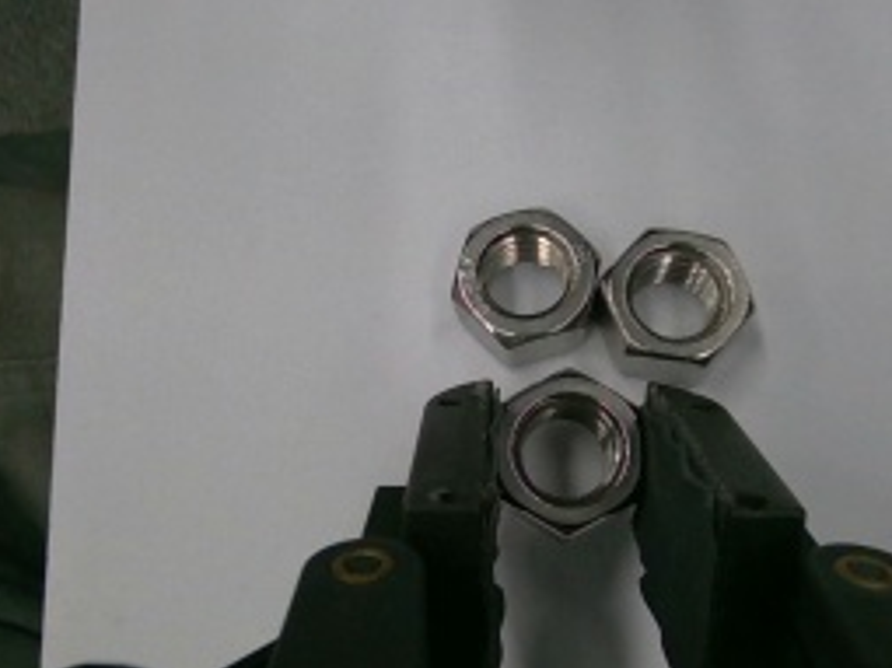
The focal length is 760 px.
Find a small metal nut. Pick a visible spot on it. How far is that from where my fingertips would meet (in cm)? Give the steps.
Where the fingertips would meet: pixel (552, 432), depth ≈ 11.2 cm
Small metal nut: pixel (676, 257), depth ≈ 11.6 cm
Ahead = object depth − fingertip depth = 11.6 − 11.2 = 0.4 cm
Right of the fingertips ≈ 1.9 cm
Down from the fingertips ≈ -2.7 cm
Straight-line distance = √(ahead² + right² + down²) = √(0.4² + 1.9² + (-2.7)²) = 3.3 cm
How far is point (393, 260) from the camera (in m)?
0.131
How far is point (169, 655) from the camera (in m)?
0.116
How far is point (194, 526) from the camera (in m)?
0.121
